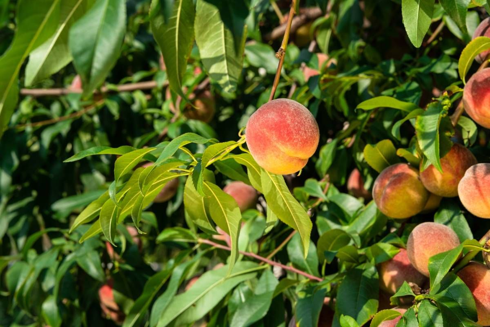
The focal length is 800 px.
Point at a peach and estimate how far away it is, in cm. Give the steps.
Location: (282, 135)
Opposite edges: (280, 173), (284, 98)
Apparent span = √((284 - 280)² + (173 - 98)²) = 75 px
Actual span ≈ 6.2 cm
Distance from the camera = focal length × actual span / apparent span = 800 × 6.2 / 75 = 66.1 cm
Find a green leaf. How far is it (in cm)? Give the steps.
Location: (224, 214)
Opposite edges: (211, 183), (232, 267)
Apparent span = √((232 - 211)² + (267 - 183)²) = 87 px
Actual span ≈ 7.8 cm
Distance from the camera = focal length × actual span / apparent span = 800 × 7.8 / 87 = 71.7 cm
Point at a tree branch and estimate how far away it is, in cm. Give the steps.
Location: (261, 258)
Opposite edges: (198, 239), (321, 279)
Apparent span = √((321 - 198)² + (279 - 239)²) = 129 px
Actual span ≈ 14.5 cm
Distance from the camera = focal length × actual span / apparent span = 800 × 14.5 / 129 = 89.9 cm
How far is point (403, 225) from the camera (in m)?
0.85
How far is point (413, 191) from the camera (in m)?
0.79
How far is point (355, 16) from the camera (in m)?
1.08
